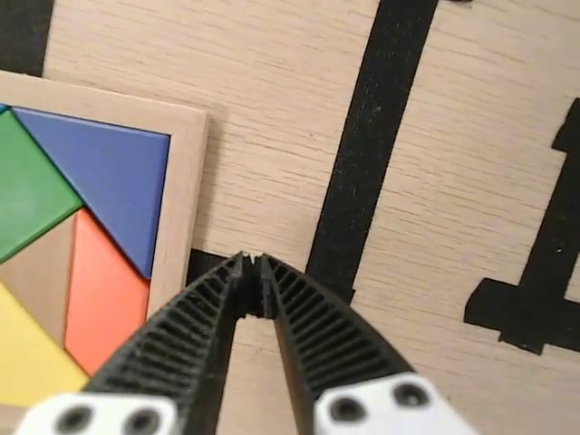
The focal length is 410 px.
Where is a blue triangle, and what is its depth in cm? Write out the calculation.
Position in the image: (113, 163)
Opposite edges: (79, 194), (156, 133)
Size in pixels = √((156 - 79)² + (194 - 133)²) = 98 px
Real size ≈ 3.2 cm
Distance = focal length × real size / size in pixels = 410 × 3.2 / 98 = 13.4 cm
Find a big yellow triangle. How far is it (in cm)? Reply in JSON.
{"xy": [37, 371], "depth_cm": 14.3}
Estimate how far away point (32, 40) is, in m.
0.13
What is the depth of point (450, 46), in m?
0.14
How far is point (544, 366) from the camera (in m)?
0.16
